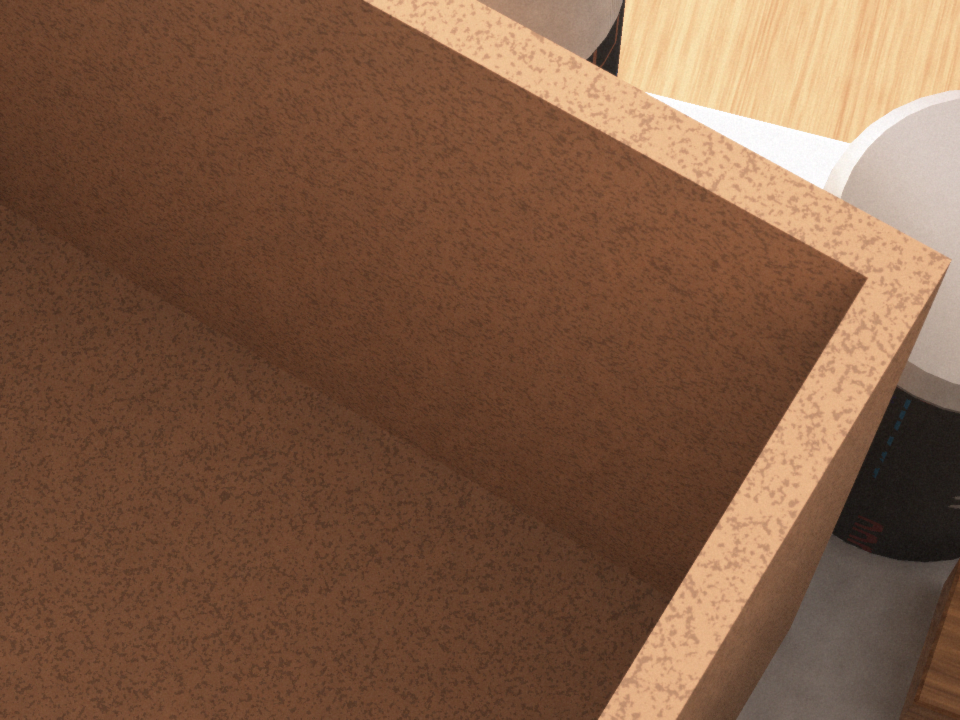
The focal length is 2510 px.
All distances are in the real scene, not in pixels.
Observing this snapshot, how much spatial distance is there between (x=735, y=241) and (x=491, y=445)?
176 millimetres

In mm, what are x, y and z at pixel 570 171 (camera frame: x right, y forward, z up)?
(15, 419, 32)

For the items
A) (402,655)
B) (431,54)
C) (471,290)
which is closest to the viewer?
(431,54)

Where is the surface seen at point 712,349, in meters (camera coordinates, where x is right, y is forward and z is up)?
(0.042, 0.450, 0.002)

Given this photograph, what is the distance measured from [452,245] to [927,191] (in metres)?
0.105

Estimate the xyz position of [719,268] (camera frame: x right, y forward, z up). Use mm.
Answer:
(40, 419, 15)

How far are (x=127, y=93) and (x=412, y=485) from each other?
140 mm

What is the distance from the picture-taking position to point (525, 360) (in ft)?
1.678

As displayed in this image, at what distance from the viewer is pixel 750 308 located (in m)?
0.426

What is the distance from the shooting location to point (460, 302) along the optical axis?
0.504 meters

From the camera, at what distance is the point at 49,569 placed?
599 millimetres

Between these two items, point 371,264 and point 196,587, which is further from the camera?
point 196,587

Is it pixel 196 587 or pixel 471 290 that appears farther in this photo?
pixel 196 587

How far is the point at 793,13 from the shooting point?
146.8 cm

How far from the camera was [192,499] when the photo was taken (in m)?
0.605

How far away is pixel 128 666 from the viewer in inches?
23.24

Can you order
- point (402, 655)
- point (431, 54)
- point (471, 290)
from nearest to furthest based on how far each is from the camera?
point (431, 54) < point (471, 290) < point (402, 655)

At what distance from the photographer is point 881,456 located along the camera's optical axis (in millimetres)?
541

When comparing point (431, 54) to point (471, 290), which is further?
point (471, 290)

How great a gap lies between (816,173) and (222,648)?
193 millimetres

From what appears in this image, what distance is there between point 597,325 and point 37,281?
0.667ft

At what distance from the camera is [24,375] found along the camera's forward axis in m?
0.617

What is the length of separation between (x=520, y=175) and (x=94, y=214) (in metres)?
0.190
